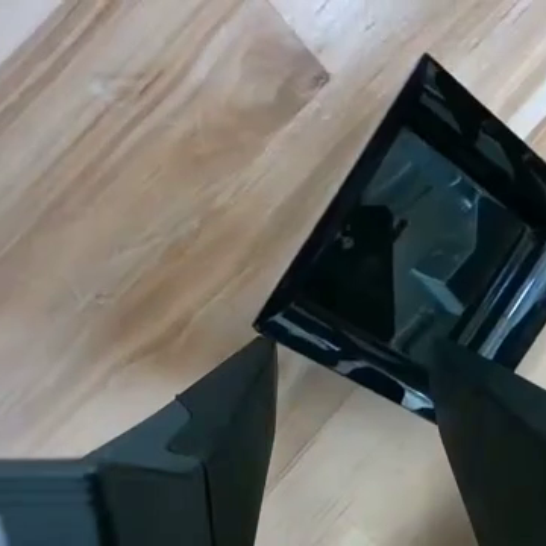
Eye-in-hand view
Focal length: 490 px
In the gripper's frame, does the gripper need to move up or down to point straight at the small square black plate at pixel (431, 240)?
To aim directly at the small square black plate at pixel (431, 240), the end effector must shift, in its own frame, up.

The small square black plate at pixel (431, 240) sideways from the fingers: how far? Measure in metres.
The off-center distance of the small square black plate at pixel (431, 240) from the gripper centerline is 0.016 metres right.

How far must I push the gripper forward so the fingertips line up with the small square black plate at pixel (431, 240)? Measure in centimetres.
Counting only the direction the gripper points, the small square black plate at pixel (431, 240) is ahead of the jaw tips by 1.3 centimetres.

